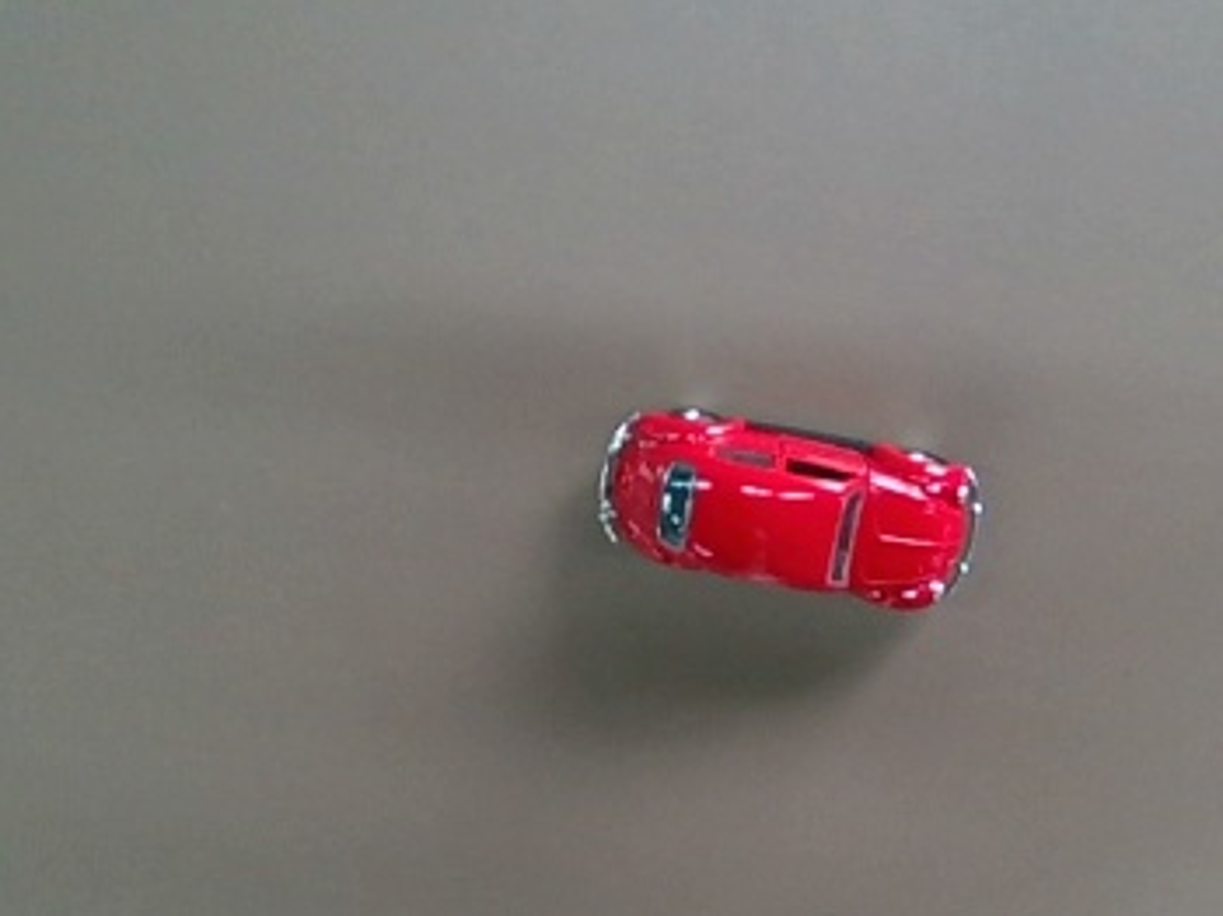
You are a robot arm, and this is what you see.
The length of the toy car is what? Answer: It's about 10.9 cm long.
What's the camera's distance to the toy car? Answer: The toy car sits about 37.6 cm away.
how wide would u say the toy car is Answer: My estimate is 4.5 cm.
